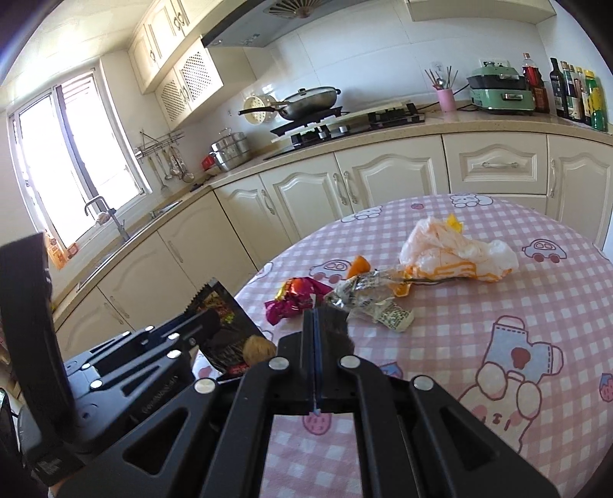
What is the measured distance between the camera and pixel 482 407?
0.368 feet

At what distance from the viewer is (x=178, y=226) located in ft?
3.646

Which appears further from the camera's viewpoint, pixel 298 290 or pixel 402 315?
pixel 298 290

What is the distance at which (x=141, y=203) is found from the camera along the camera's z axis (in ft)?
4.497

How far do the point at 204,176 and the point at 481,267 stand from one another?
2.024m

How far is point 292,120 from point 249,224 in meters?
0.632

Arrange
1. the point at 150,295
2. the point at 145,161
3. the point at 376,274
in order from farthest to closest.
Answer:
the point at 145,161, the point at 150,295, the point at 376,274

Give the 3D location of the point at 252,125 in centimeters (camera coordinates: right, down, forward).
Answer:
(-41.2, -95.7, 150.9)

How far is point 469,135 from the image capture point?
1.773 ft

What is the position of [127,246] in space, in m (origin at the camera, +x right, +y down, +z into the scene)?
(-0.853, -0.046, 0.873)

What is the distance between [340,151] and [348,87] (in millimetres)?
634

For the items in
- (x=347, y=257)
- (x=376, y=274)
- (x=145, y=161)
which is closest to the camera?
(x=376, y=274)

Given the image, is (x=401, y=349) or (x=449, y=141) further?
(x=449, y=141)

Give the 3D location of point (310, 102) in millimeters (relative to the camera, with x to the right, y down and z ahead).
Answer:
(7, -722, 943)

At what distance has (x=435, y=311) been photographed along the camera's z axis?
20.5 cm

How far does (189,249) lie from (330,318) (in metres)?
1.241

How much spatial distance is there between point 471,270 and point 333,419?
0.183 meters

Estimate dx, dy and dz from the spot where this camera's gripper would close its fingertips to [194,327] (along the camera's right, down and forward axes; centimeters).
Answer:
(-7.9, 1.2, 1.4)

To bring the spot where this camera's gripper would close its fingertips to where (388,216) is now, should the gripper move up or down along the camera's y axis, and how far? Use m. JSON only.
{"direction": "up", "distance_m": 0.105}

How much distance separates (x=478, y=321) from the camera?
0.172 m

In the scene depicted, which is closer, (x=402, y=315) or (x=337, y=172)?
(x=402, y=315)

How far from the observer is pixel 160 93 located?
4.132ft

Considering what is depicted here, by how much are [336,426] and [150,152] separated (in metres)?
1.959

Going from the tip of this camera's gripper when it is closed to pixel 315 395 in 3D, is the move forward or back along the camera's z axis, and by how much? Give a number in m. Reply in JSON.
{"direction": "back", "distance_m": 0.057}

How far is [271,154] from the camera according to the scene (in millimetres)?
1187

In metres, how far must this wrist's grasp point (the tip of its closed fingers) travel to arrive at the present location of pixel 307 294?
0.135

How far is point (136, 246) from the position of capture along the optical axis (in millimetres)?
910
